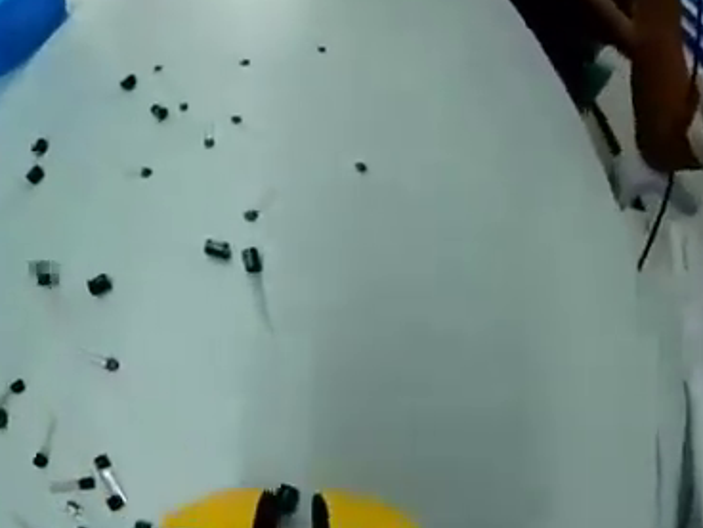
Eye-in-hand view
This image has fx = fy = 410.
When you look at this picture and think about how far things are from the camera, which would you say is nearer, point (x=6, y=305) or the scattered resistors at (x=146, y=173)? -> point (x=6, y=305)
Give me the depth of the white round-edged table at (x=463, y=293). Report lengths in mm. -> 163
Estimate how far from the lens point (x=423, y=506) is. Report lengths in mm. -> 122
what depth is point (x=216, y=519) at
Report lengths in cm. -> 8
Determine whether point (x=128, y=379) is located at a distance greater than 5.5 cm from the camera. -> yes
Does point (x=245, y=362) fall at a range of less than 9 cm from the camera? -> no
